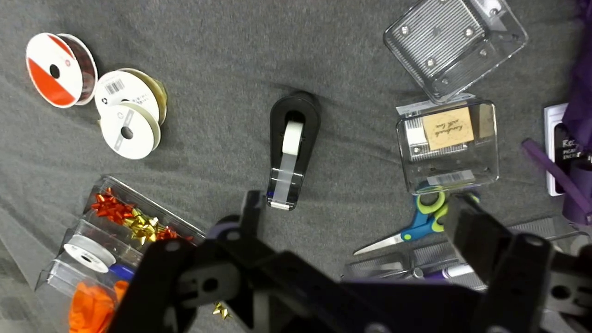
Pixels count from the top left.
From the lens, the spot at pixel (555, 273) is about 11.0 centimetres away.
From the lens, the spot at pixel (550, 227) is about 46.7 centimetres away.
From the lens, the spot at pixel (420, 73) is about 40.6 centimetres away.
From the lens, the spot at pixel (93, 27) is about 45.6 centimetres away.
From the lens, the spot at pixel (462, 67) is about 39.6 centimetres away.
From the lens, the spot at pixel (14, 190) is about 61.9 centimetres away.
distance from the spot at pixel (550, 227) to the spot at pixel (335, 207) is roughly 29.6 centimetres
